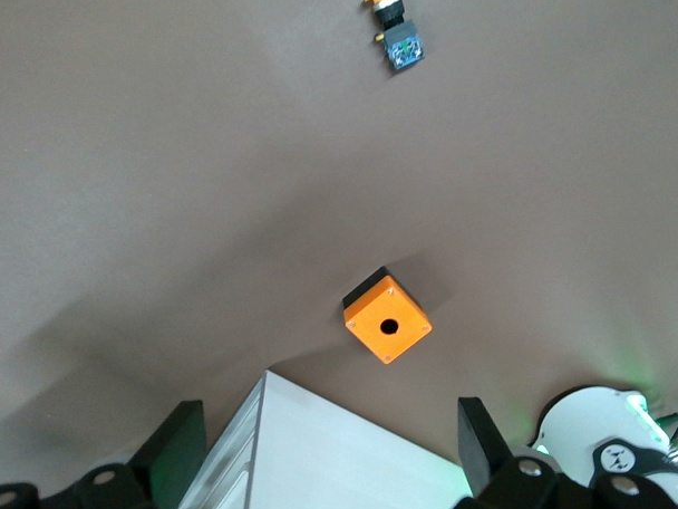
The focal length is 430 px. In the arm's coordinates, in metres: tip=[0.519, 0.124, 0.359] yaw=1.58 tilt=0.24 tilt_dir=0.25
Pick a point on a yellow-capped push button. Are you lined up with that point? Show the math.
Yellow-capped push button: at (393, 31)
Spot straight below the gripper: (328, 195)
Offset right in the image ≈ 0.070 m
Offset up in the image ≈ 0.169 m
Image right, in the arm's axes = (cos(yaw), sin(yaw)) = (cos(1.58), sin(1.58)) = (-0.009, 1.000)
Image up, in the arm's axes = (-sin(yaw), cos(yaw)) = (-1.000, -0.009)
Move = offset right × image right + offset up × image up = 0.070 × (-0.009, 1.000) + 0.169 × (-1.000, -0.009) = (-0.170, 0.068) m
New position = tip + move = (0.519, 0.124) + (-0.170, 0.068) = (0.349, 0.192) m
Length of the move = √((-0.170)² + 0.068²) = 0.183 m
Lined up (within 0.02 m)? 0.183 ≥ 0.02, so no
